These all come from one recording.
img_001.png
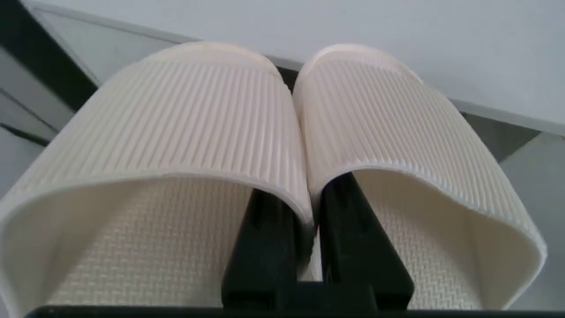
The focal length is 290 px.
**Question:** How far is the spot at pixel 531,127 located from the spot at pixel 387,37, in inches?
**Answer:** 6.8

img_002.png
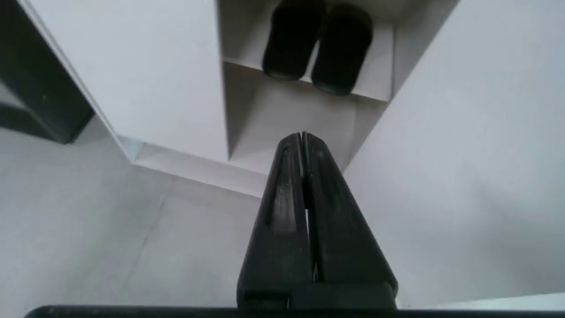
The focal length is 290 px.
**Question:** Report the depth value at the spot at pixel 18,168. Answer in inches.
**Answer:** 32.1

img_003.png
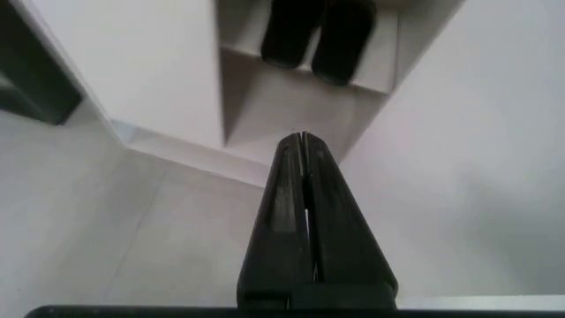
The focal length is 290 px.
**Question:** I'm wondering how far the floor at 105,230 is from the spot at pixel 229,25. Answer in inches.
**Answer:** 24.5

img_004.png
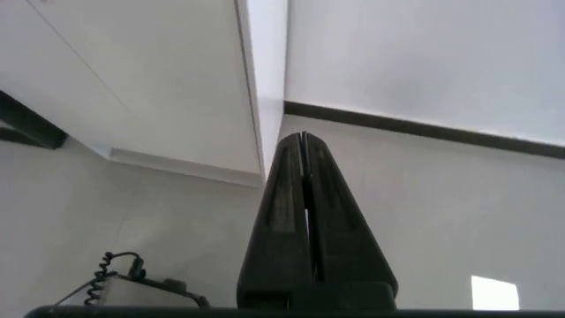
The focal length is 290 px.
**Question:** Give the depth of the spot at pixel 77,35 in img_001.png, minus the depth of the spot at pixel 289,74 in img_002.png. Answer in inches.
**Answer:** -5.9

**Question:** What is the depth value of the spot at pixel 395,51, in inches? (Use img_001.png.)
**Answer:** 12.8

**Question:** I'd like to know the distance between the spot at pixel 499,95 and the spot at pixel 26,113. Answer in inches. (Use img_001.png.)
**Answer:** 33.9

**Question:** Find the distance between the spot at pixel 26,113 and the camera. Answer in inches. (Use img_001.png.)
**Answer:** 25.4

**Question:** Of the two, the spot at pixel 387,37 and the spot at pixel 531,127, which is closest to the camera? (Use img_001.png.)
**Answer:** spot at pixel 531,127

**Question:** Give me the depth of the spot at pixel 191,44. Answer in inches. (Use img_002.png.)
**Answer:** 17.8

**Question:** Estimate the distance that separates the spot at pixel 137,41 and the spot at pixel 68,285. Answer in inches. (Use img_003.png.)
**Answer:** 24.7

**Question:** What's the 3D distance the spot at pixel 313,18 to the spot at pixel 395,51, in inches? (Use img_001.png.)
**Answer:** 4.4

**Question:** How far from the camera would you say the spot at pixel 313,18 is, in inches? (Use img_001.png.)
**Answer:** 14.4

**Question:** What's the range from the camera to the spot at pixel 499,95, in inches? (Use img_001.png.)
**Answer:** 11.1

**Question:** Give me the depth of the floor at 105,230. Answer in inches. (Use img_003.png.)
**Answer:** 30.5

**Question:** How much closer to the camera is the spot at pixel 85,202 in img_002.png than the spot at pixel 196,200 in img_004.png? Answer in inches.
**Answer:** 9.3

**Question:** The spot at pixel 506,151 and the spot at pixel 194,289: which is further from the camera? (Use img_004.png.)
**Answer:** spot at pixel 506,151

